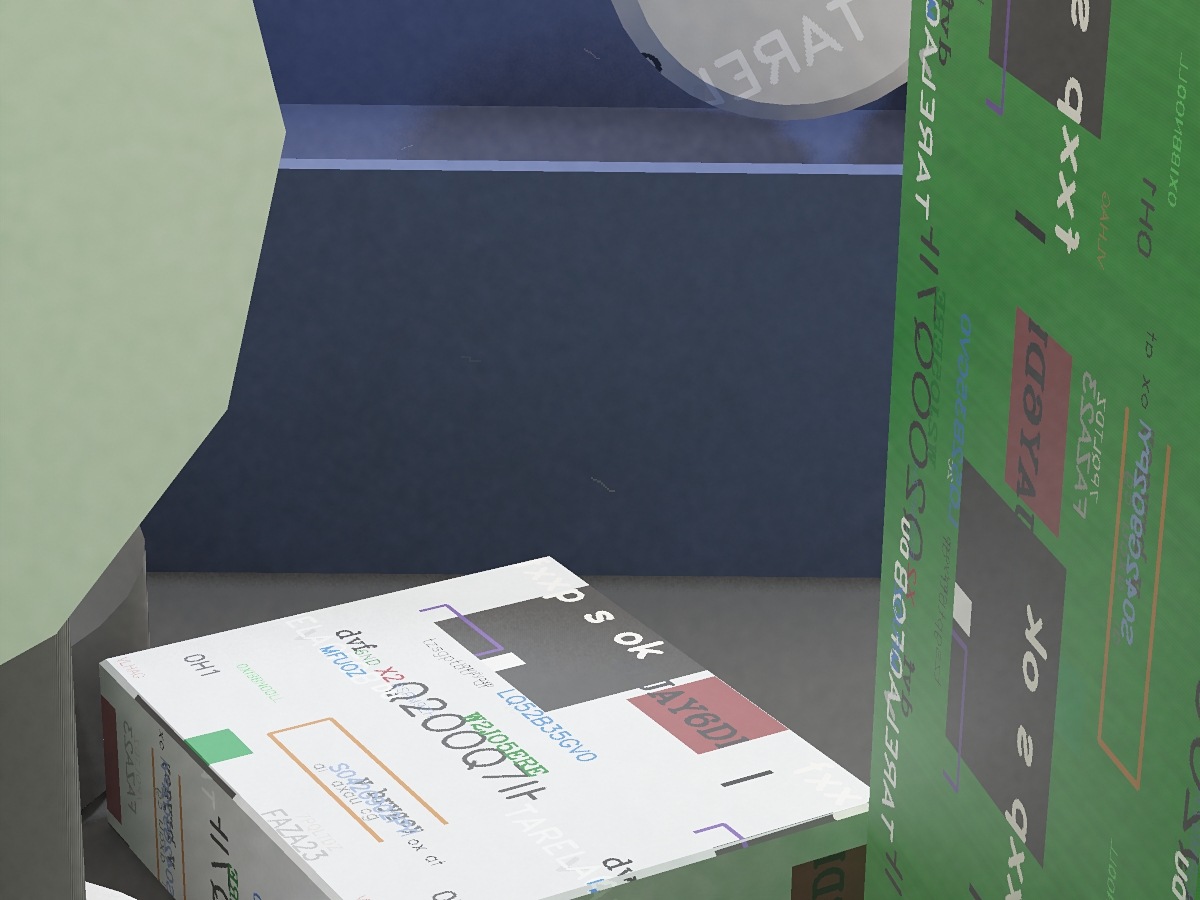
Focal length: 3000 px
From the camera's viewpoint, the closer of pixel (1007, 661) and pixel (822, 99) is pixel (1007, 661).
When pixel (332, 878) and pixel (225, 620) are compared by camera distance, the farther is pixel (225, 620).
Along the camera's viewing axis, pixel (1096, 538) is 30.5 centimetres out.
